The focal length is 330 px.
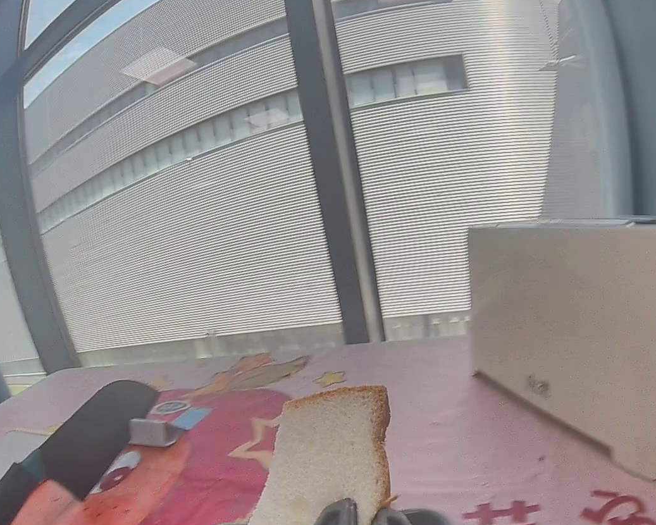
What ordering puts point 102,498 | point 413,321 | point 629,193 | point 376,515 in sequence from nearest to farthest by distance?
point 376,515 < point 102,498 < point 629,193 < point 413,321

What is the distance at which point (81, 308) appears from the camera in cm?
136.0

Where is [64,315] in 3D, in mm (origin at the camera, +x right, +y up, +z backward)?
(-1309, -192, -1401)

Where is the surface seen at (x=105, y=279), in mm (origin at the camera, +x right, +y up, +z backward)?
(-928, -33, -1268)

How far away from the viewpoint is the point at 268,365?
0.477 metres

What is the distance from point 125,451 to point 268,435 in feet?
0.561

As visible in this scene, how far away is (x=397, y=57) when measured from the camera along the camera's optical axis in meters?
0.814

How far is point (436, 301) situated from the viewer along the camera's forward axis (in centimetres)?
85.7

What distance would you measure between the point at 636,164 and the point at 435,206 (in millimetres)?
472

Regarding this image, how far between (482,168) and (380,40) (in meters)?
0.431

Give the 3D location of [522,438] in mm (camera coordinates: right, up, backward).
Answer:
(151, -132, -203)

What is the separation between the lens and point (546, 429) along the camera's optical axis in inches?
8.06

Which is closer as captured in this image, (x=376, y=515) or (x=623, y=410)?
(x=376, y=515)

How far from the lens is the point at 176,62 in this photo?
1.025m

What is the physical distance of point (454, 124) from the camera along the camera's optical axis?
31.38 inches

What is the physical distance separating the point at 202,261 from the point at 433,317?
76.3cm

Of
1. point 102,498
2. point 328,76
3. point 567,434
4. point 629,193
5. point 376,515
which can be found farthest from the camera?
point 328,76

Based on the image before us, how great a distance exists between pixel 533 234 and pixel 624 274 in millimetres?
82

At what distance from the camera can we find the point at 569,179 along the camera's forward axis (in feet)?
2.327

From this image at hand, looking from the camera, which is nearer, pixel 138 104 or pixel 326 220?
pixel 326 220

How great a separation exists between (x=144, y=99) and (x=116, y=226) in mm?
473

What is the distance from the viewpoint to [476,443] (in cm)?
21.2

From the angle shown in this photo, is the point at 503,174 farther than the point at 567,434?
Yes
